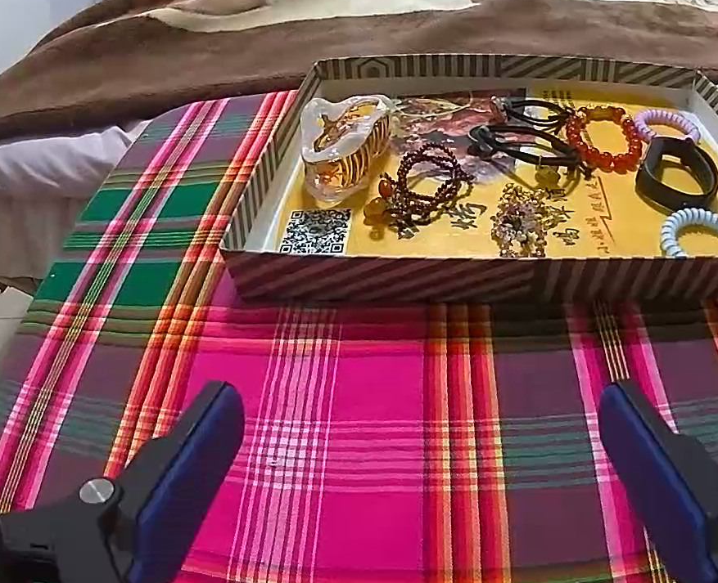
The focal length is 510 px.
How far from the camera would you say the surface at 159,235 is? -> ~30.9 centimeters
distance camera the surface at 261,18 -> ~68.1 centimeters
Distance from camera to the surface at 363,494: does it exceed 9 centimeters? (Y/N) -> Y
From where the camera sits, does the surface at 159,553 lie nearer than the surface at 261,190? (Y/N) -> Y
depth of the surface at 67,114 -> ~49.3 centimeters
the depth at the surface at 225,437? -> ~9.6 centimeters
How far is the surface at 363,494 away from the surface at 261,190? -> ~18.0 centimeters
